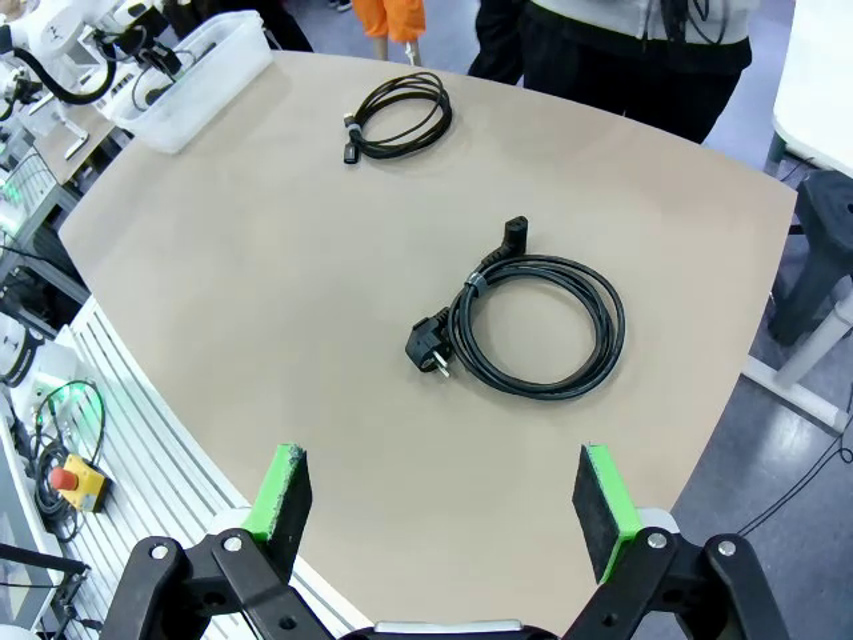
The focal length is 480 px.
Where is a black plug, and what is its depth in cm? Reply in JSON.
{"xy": [428, 347], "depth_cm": 42.0}
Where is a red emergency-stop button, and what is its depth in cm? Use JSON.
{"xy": [63, 479], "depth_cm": 59.3}
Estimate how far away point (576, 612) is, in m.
0.320
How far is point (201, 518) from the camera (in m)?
0.606
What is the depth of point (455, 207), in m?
0.525
